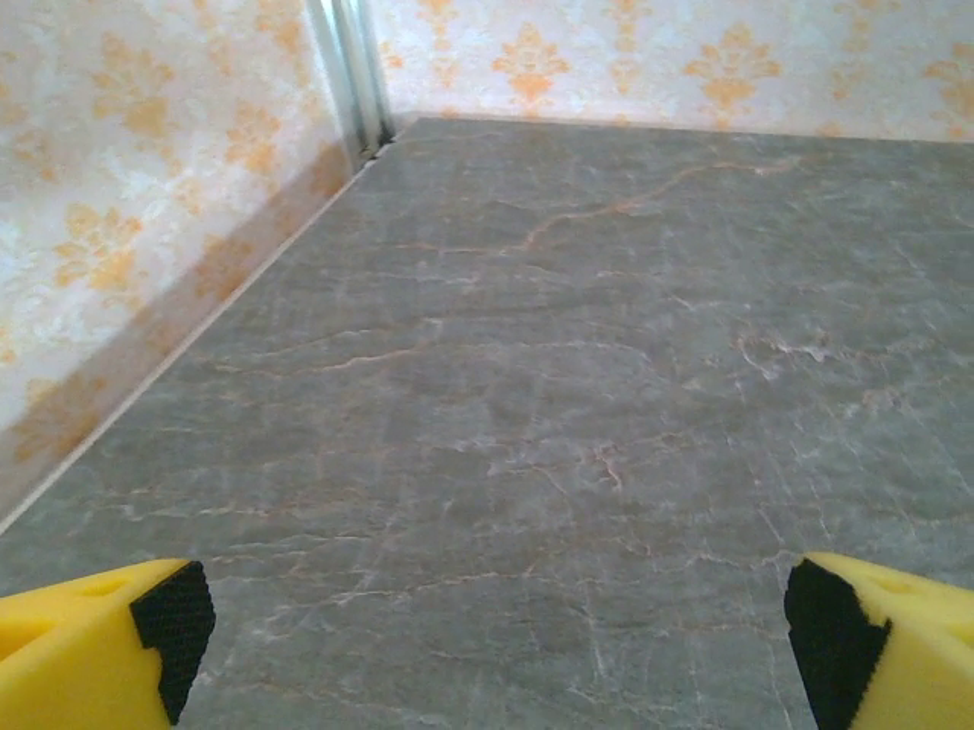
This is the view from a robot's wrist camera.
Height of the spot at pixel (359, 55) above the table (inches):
2.0
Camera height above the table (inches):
7.6
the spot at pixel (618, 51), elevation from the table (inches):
1.9
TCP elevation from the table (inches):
4.1
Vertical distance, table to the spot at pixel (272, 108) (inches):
1.9
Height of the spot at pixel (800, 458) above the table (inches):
0.0
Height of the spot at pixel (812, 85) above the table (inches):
1.1
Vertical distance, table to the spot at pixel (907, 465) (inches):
0.0
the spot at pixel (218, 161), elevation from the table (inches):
1.5
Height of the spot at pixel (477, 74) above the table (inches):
1.2
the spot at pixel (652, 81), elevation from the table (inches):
1.1
